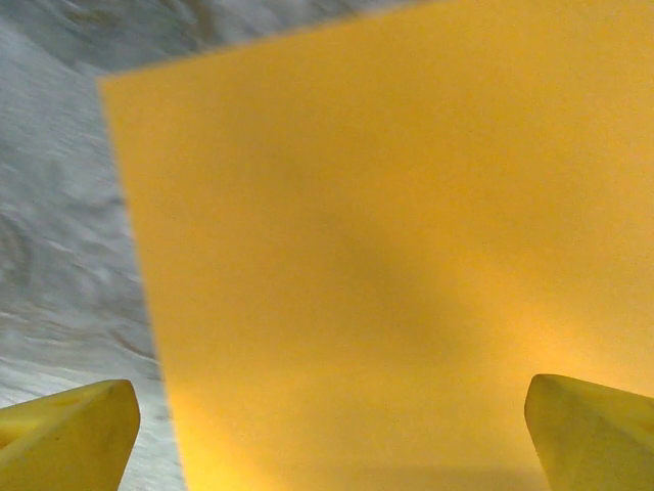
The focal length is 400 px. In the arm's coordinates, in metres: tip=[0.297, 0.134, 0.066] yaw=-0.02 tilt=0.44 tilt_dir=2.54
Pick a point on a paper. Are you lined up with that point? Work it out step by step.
Paper: pixel (388, 235)
Where the gripper would land: (386, 317)
Gap right in the picture: about 0.000 m
Gap up in the picture: about 0.029 m
Picture right, in the arm's axes = (cos(yaw), sin(yaw)) = (cos(-0.02), sin(-0.02)) = (1.000, -0.020)
Picture up, in the arm's axes = (-sin(yaw), cos(yaw)) = (0.020, 1.000)
Move = gap right * picture right + gap up * picture up = 0.000 * (1.000, -0.020) + 0.029 * (0.020, 1.000) = (0.001, 0.029) m
Goal = tip + move = (0.297, 0.134) + (0.001, 0.029) = (0.298, 0.163) m
Length of the move = sqrt(0.001^2 + 0.029^2) = 0.029 m
Lined up (within 0.02 m)? 0.029 >= 0.02, so no
